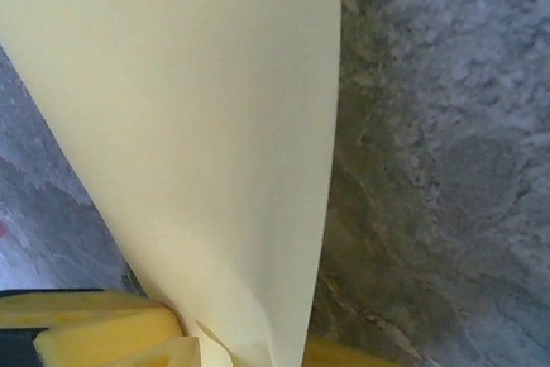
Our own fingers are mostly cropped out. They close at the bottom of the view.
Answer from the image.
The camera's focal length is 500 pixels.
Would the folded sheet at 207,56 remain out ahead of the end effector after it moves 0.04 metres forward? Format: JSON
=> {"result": false}
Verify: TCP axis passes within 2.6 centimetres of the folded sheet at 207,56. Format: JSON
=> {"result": false}
